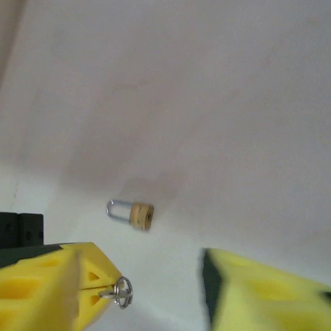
Input: Tell me the along-axis distance from the gripper's tips to the small padlock @ (132, 212). Answer in centimeters. No need to be exact. Tell me briefly.
Output: Close to 21 cm.
Input: From the wrist camera, does the small padlock @ (132, 212) show up left or right of the gripper? Tell me briefly.
Output: I'm going with left.
